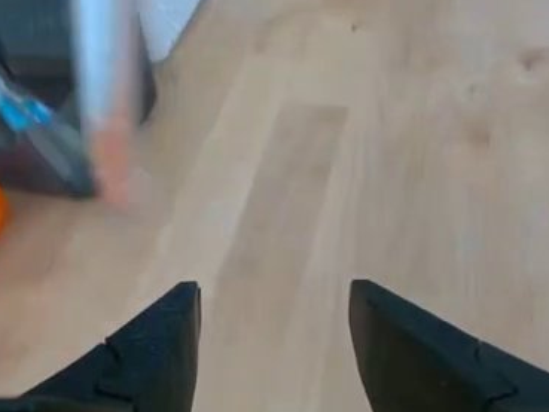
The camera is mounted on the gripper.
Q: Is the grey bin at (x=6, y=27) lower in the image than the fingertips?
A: No
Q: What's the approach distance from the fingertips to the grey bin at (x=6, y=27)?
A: Around 0.348 m
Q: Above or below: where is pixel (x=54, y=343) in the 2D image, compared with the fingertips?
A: Below
